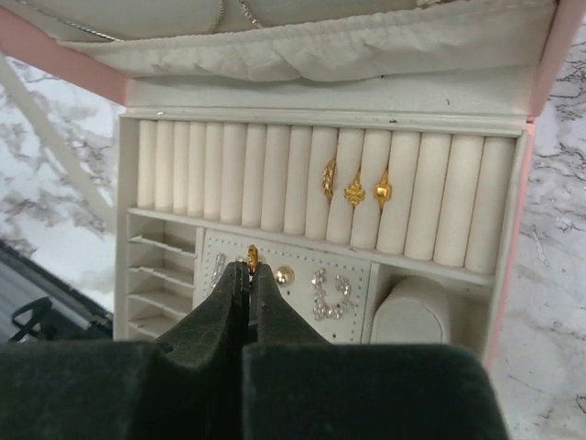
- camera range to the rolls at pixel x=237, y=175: 9 inches
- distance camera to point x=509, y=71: 6 inches
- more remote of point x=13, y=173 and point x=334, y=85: Point x=13, y=173
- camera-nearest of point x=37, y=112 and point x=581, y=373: Point x=37, y=112
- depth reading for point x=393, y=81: 7 inches
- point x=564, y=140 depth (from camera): 9 inches
